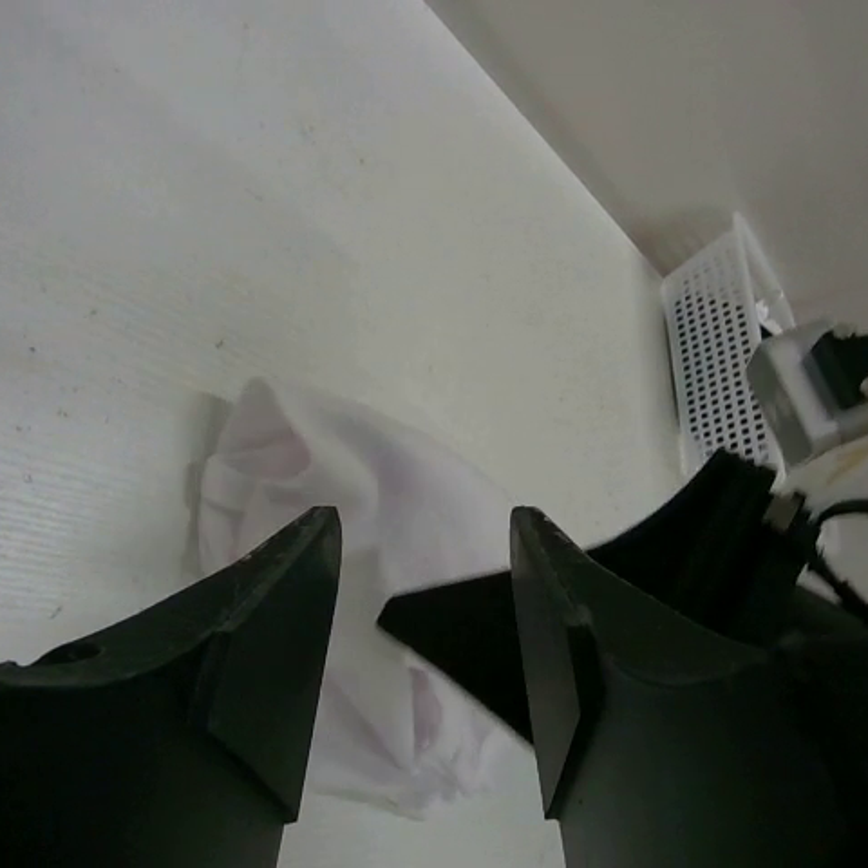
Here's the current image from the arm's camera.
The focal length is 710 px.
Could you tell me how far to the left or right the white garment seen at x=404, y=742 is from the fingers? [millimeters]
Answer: left: 14mm
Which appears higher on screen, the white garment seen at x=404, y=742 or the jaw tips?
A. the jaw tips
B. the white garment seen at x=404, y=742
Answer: A
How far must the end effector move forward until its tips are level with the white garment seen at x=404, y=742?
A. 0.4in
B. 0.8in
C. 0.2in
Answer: B
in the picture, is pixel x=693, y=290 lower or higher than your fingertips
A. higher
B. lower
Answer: A
